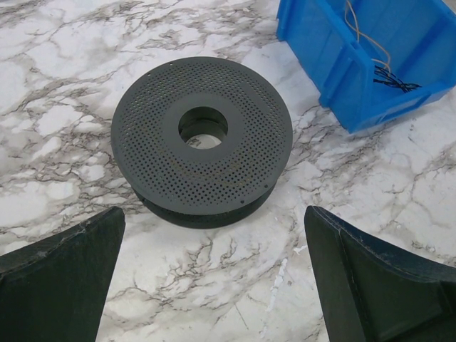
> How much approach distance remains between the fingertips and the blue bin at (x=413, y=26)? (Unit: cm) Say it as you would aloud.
Thirty-four centimetres
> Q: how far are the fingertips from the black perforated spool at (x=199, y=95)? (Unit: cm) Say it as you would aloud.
Twenty-four centimetres
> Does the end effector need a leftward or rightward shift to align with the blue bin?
Right
